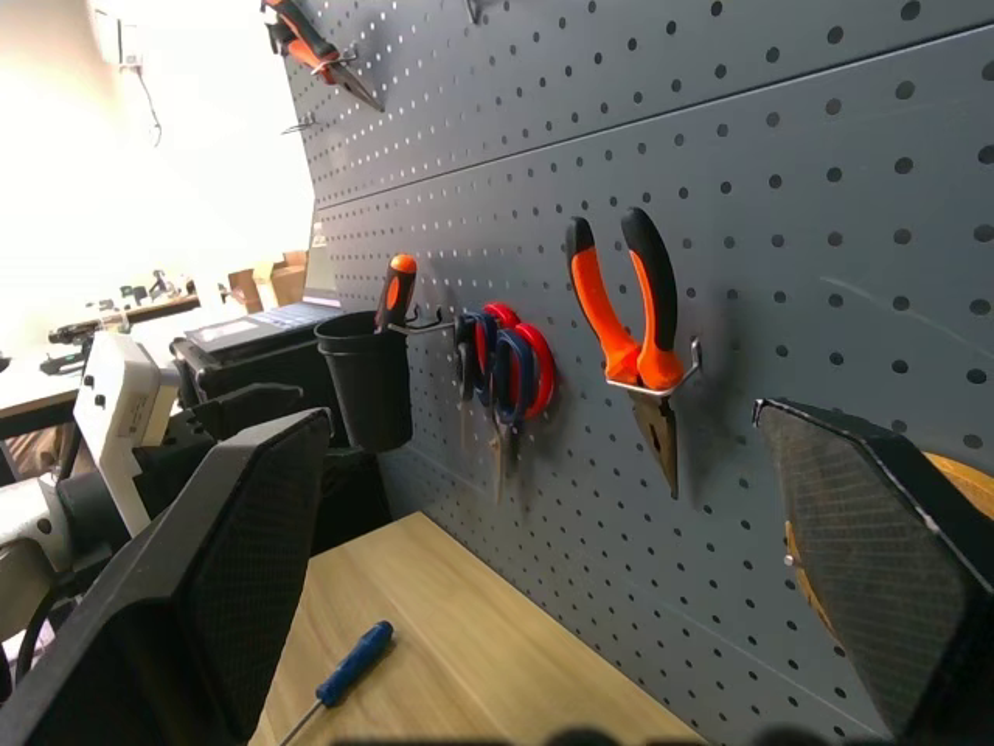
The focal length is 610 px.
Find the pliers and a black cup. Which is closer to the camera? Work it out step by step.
Pliers: at (643, 366), depth ≈ 28.4 cm
Black cup: at (367, 364), depth ≈ 51.6 cm
Depths: 28.4 < 51.6
Answer: pliers
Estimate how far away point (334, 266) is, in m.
0.737
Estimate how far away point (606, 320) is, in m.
0.301
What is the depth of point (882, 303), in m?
0.216
